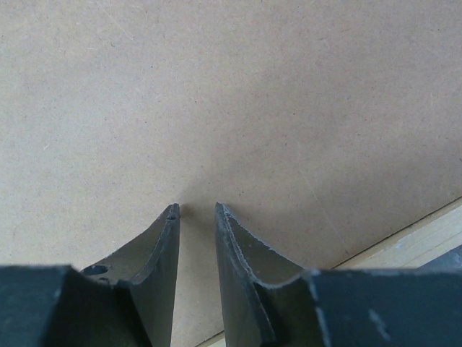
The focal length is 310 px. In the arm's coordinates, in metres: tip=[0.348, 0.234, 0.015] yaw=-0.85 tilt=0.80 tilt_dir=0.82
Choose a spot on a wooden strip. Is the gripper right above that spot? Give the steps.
Wooden strip: at (452, 225)
Where the gripper would land: (198, 208)
Gap right in the image ≈ 0.116 m
Gap up in the image ≈ -0.006 m
Image right, in the arm's axes = (cos(yaw), sin(yaw)) = (cos(-0.85), sin(-0.85)) = (0.660, -0.751)
Image up, in the arm's axes = (-sin(yaw), cos(yaw)) = (0.751, 0.660)
Move = gap right × image right + gap up × image up = 0.116 × (0.660, -0.751) + (-0.006) × (0.751, 0.660) = (0.072, -0.091) m
Goal = tip + move = (0.348, 0.234) + (0.072, -0.091) = (0.420, 0.143) m
Distance to move = √(0.072² + (-0.091)²) = 0.116 m
Lined up (within 0.02 m)? 0.116 ≥ 0.02, so no
